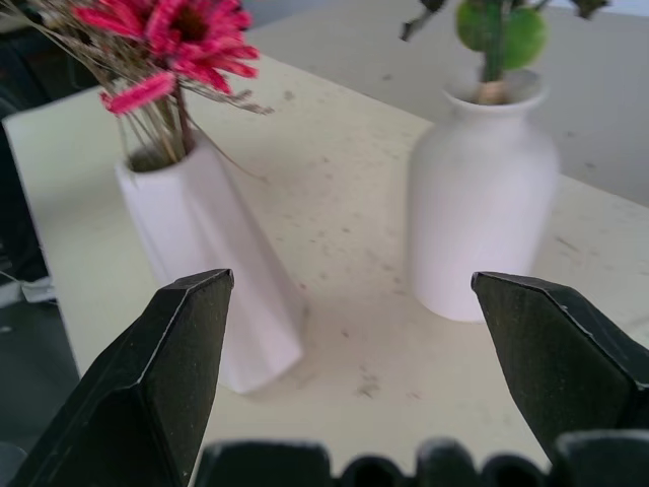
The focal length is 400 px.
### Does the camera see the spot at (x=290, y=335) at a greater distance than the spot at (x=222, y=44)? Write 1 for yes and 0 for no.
1

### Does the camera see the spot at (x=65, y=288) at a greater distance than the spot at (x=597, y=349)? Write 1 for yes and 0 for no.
1

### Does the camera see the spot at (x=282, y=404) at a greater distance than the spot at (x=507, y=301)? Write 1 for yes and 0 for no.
1

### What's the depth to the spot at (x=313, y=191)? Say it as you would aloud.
Thirty-nine centimetres.

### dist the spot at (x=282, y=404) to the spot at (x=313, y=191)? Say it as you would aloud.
Twenty-one centimetres.

